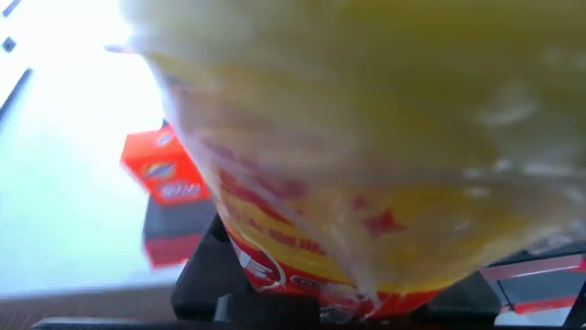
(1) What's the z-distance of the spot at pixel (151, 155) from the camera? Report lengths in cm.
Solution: 31.4 cm
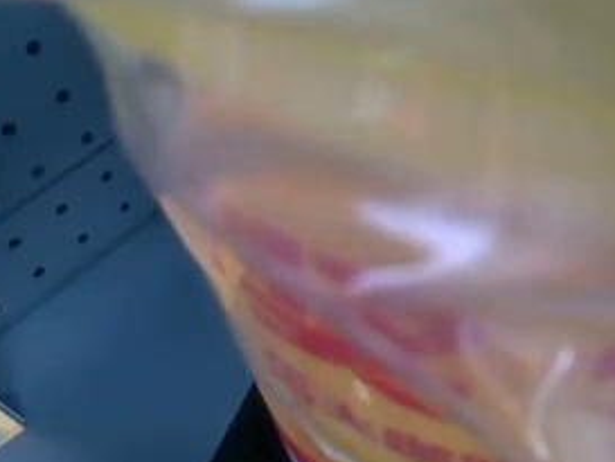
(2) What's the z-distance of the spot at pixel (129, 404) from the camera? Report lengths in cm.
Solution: 37.8 cm
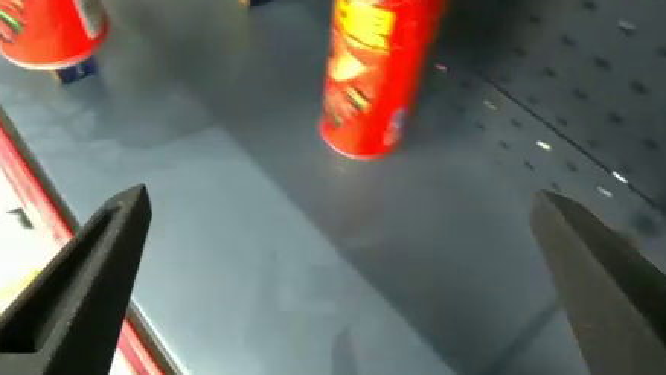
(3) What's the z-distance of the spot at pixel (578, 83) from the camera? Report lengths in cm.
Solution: 33.8 cm
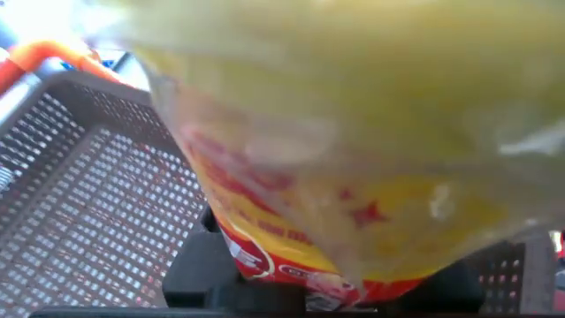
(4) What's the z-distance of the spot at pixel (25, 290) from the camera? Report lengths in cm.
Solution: 29.7 cm
